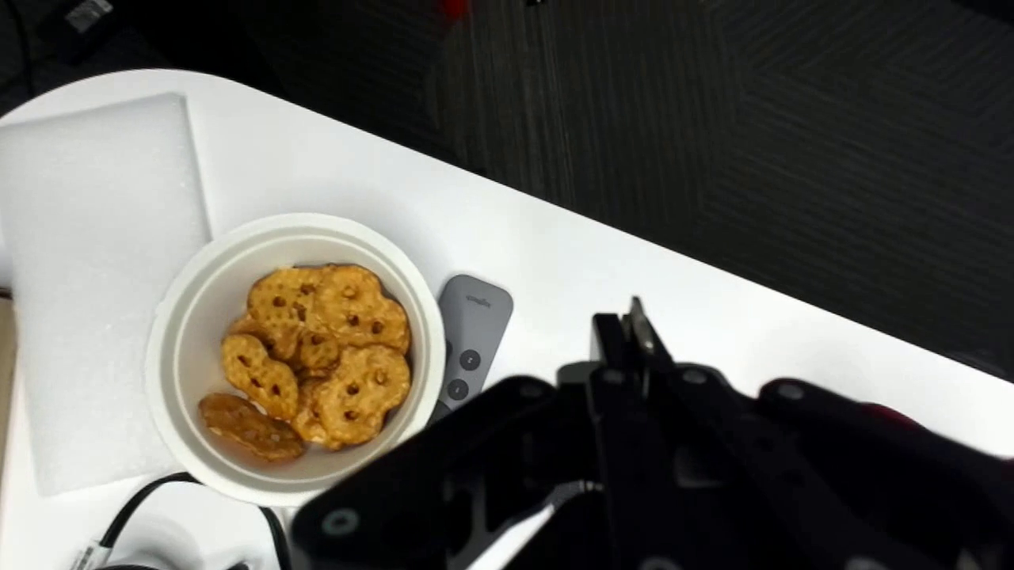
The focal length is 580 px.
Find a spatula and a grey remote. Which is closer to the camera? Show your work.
Spatula: at (643, 332), depth: about 15.3 cm
Grey remote: at (478, 317), depth: about 36.6 cm
Depths: 15.3 < 36.6
Closer to the camera: spatula
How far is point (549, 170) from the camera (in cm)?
118.6
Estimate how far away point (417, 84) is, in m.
1.201
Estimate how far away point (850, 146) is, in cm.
122.8
